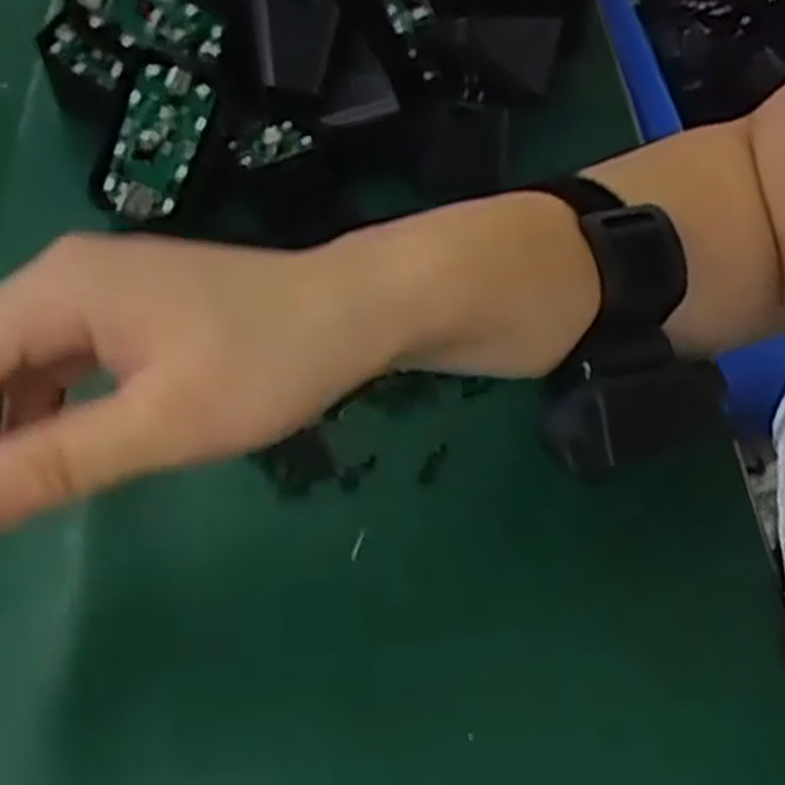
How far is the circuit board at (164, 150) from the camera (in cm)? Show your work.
Edge pixels: (182, 67), (128, 219)
True span ≈ 6.9 cm
Span in pixels = √((182 − 128)² + (219 − 67)²) = 161 px
Focal length ≈ 980 px
Distance = focal length × true span ÷ span in pixels = 980 × 6.9 ÷ 161 = 42.0 cm
